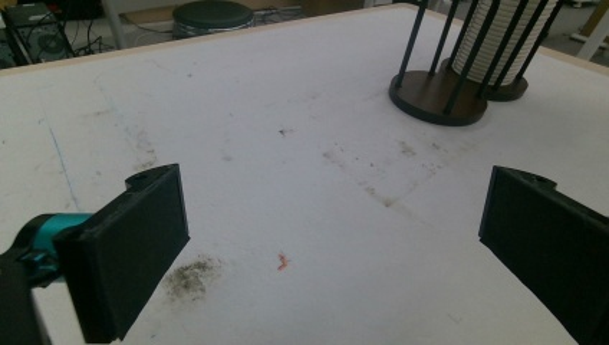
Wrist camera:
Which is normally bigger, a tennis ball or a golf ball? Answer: A tennis ball is normally bigger than a golf ball.
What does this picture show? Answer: A robot gripper's two black jaws are held open over a smudged white tabletop, with a dark rack-like stand holding a stack of pale items near the far right.
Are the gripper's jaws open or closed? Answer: The jaws are wide open.
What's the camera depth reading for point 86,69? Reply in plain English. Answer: Seen from the camera, point 86,69 lies at a depth of 360 mm.
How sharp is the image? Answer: Somewhat soft and grainy
